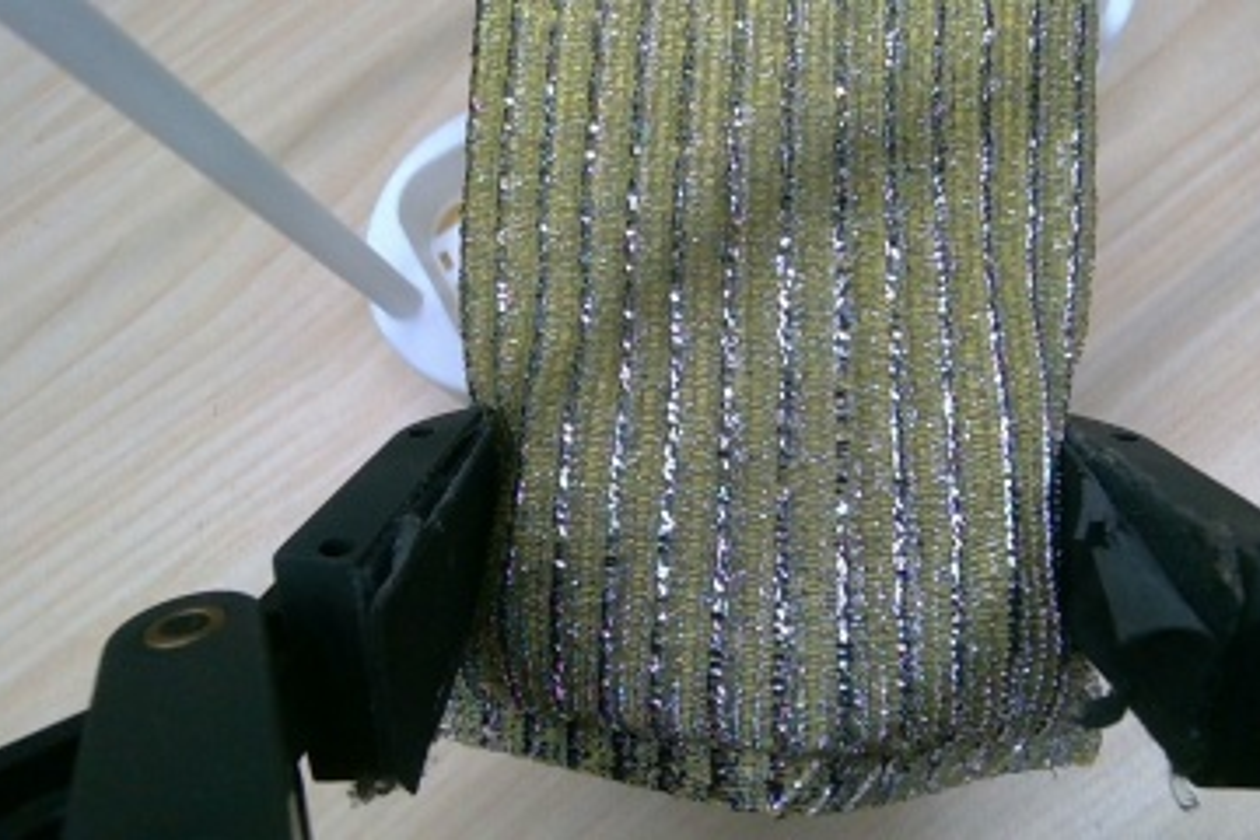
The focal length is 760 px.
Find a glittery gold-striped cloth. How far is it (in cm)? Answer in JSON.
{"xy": [782, 183], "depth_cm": 8.7}
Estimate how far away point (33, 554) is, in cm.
17.6
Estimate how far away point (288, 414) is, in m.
0.176
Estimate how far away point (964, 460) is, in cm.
8.4
